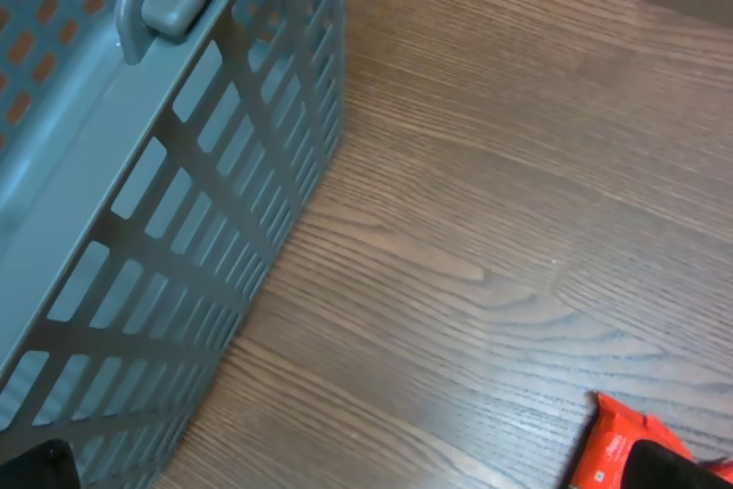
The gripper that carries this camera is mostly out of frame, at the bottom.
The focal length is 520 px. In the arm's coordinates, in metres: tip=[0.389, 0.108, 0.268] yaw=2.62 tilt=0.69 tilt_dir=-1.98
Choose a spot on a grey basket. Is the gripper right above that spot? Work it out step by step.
Grey basket: at (83, 148)
Spot straight below the gripper: (376, 424)
Error right in the image ≈ -0.060 m
Error up in the image ≈ 0.068 m
Image right, in the arm's axes = (cos(yaw), sin(yaw)) = (cos(2.62), sin(2.62)) = (-0.867, 0.498)
Image up, in the arm's axes = (-sin(yaw), cos(yaw)) = (-0.498, -0.867)
Move = error right × image right + error up × image up = -0.060 × (-0.867, 0.498) + 0.068 × (-0.498, -0.867) = (0.018, -0.089) m
New position = tip + move = (0.389, 0.108) + (0.018, -0.089) = (0.407, 0.019) m
Length of the move = √(0.018² + (-0.089)²) = 0.091 m
Lined up (within 0.02 m)? 0.091 ≥ 0.02, so no
